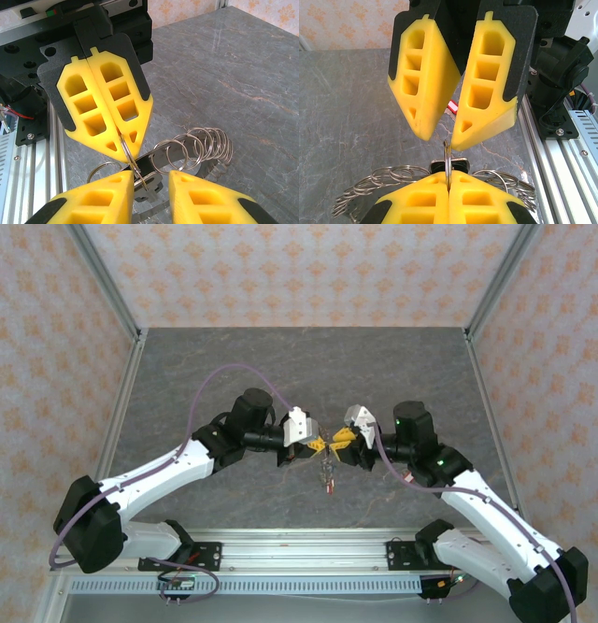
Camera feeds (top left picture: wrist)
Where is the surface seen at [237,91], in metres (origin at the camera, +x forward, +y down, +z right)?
(0.425, -0.044, 0.200)

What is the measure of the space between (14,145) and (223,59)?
564 mm

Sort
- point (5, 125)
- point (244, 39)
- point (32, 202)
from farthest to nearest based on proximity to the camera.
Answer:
point (244, 39)
point (5, 125)
point (32, 202)

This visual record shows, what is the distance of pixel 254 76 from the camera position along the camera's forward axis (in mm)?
453

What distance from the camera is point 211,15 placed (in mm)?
700

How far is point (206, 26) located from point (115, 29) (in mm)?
614

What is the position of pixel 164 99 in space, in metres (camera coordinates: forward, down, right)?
(0.437, -0.027, 0.032)

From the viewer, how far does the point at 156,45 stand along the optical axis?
1.975 ft

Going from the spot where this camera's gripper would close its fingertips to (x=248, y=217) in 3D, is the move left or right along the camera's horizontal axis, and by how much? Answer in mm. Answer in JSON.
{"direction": "right", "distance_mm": 29}

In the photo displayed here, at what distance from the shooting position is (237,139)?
34.5cm

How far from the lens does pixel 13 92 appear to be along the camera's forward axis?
364mm

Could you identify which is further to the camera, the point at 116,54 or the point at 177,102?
the point at 177,102

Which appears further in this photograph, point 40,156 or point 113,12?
point 40,156

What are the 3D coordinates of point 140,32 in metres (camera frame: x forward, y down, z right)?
(0.138, -0.059, -0.008)

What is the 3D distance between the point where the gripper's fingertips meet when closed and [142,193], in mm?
30

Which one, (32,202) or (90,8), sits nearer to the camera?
(90,8)

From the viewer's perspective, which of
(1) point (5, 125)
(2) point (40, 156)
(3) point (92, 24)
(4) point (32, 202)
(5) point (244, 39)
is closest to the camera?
(3) point (92, 24)

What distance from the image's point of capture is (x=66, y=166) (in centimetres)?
35.0

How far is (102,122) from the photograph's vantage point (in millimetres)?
106

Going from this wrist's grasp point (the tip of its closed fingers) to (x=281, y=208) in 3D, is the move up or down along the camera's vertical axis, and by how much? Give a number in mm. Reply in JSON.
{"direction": "down", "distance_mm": 108}

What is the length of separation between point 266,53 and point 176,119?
1.123ft

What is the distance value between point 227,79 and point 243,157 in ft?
0.696

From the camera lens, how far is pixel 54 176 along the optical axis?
34.2cm

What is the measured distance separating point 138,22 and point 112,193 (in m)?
0.112

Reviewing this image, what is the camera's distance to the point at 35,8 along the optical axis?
103 millimetres

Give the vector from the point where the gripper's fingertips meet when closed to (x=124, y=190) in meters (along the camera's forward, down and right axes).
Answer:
(-0.024, -0.005, -0.011)

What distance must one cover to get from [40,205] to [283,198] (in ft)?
1.286
